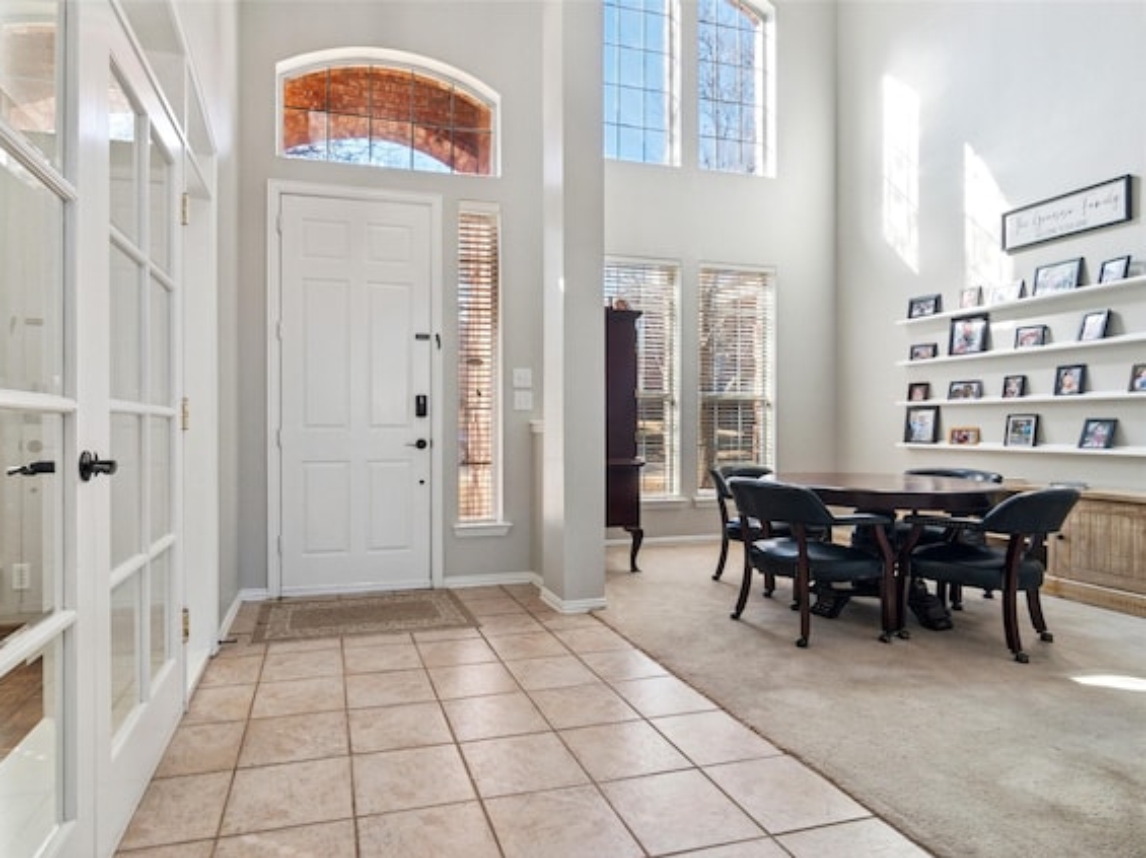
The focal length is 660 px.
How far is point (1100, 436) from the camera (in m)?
4.059
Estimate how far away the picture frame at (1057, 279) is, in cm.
431.2
